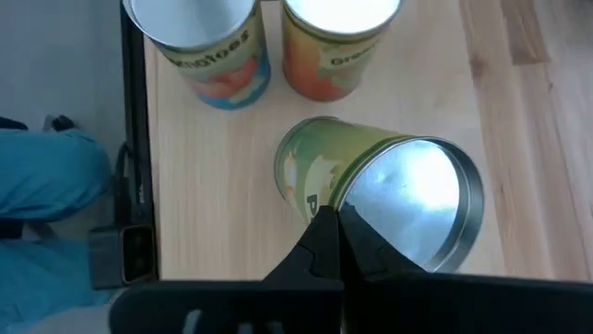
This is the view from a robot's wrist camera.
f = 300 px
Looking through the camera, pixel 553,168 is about 290 mm away.
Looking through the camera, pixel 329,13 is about 150 mm away.
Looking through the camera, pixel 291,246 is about 269 mm away.
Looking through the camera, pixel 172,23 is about 148 mm away.
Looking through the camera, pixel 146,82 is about 282 mm away.
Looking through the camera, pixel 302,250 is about 72 mm away.
